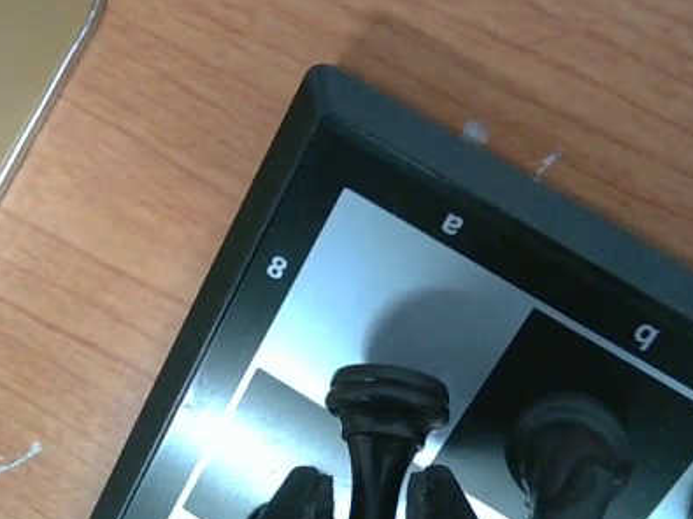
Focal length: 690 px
The image puts the spot at 342,48 at a depth of 115mm.
With the spot at 221,423 set to zero depth, the spot at 121,405 sits at 24mm.
The range from the camera to the spot at 513,369 is 102mm.
The spot at 511,453 lies at roughly 102mm from the camera.
The image puts the spot at 34,220 at a depth of 135mm.
The distance of the spot at 90,283 from the spot at 221,423 is about 42mm.
The spot at 90,283 is at a depth of 135mm.
From the spot at 342,48 to the spot at 34,220 it is 70mm.
